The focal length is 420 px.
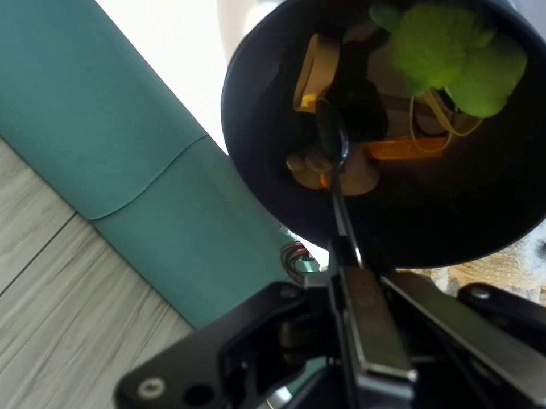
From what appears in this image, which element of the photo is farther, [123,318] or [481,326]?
[123,318]

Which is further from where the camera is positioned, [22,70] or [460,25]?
[22,70]

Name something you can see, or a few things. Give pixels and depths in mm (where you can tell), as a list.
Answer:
- pot (460, 221): 237 mm
- utensil (342, 207)

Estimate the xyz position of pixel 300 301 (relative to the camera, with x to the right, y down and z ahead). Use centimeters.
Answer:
(0.7, 2.5, 10.9)

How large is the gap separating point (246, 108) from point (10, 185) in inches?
51.64

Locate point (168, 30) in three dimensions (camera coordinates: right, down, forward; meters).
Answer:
(-0.078, -0.130, 0.313)

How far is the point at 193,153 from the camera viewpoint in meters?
1.496

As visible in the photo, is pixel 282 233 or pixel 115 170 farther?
pixel 282 233

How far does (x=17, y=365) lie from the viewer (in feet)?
4.084

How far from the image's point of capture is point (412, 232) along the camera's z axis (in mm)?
253

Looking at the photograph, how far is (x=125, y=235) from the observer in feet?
4.758

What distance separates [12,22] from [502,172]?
4.110ft

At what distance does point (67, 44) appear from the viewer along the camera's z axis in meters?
1.166

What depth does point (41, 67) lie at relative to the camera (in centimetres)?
114.3

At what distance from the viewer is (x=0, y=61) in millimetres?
1105

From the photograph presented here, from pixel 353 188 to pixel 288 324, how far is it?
0.174 metres

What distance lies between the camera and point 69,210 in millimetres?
1429

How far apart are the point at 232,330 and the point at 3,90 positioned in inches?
51.96
